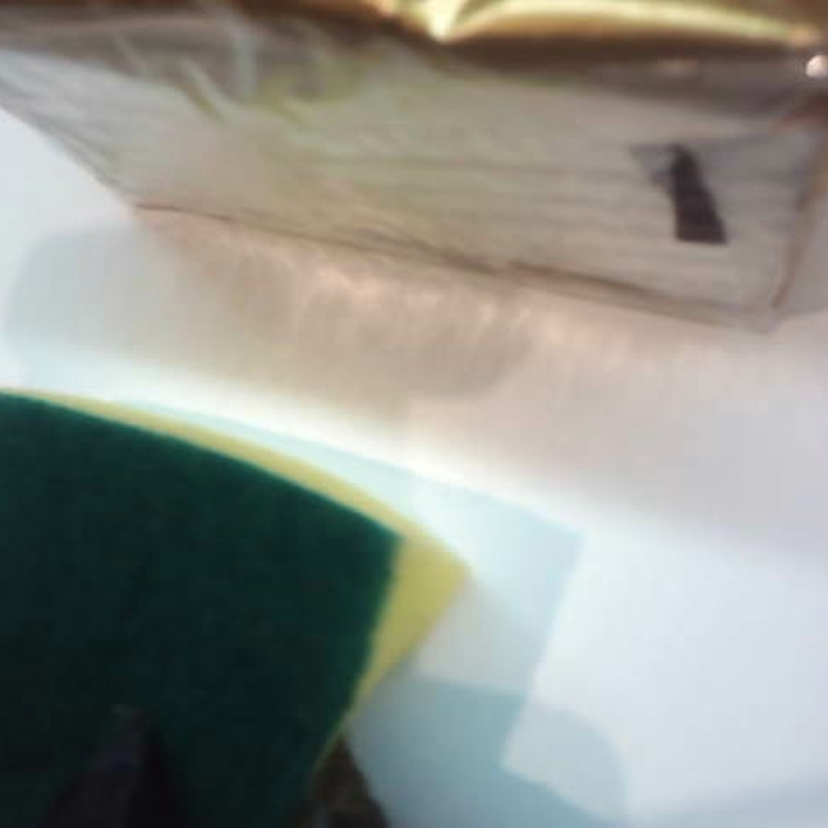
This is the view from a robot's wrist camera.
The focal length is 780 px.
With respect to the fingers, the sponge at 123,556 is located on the left.
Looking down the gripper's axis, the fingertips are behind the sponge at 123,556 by 2 cm.
